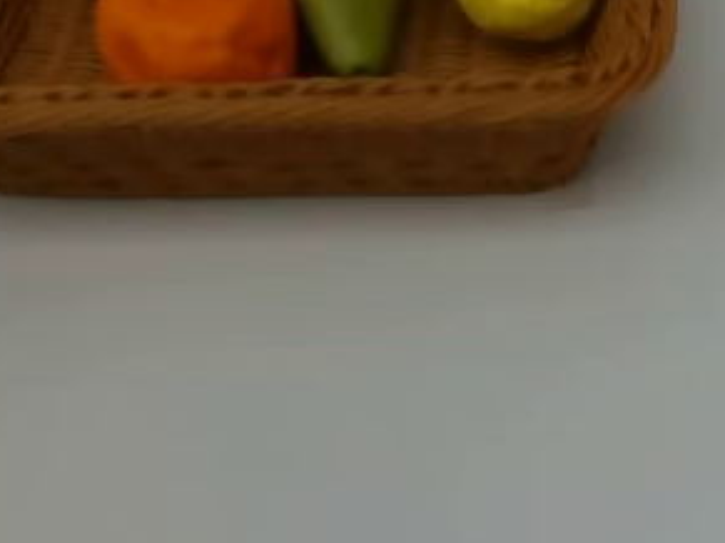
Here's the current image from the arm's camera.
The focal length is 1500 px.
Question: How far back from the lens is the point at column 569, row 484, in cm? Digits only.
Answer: 45.8

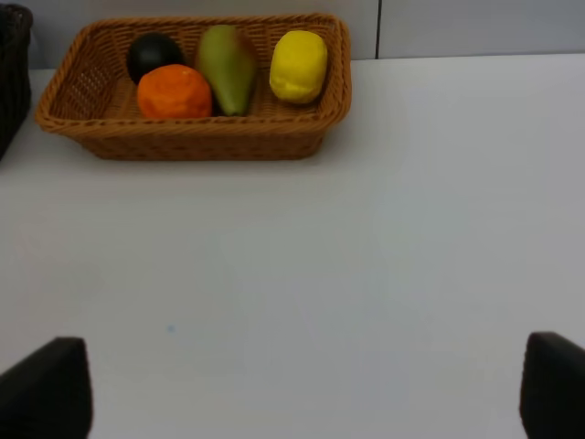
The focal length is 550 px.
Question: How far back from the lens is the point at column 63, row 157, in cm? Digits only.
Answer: 57.6

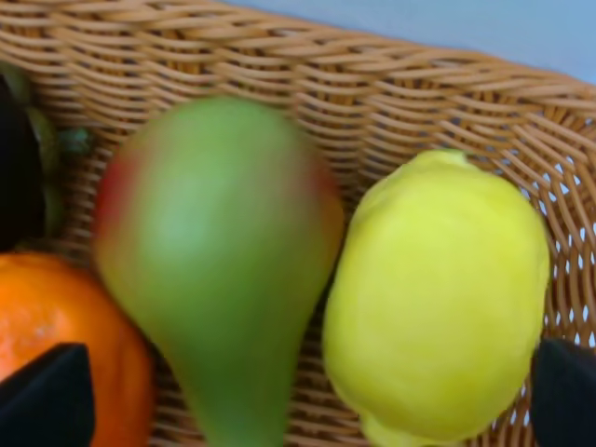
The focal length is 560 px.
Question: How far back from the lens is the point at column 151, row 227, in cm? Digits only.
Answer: 14.2

